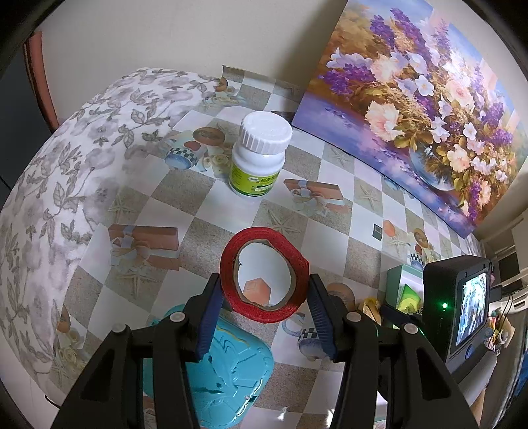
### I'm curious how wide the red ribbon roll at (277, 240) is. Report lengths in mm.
It measures about 51 mm.

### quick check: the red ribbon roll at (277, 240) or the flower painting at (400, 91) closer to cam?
The red ribbon roll is closer.

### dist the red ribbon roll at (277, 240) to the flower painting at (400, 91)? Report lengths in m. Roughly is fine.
It's about 0.35 m.

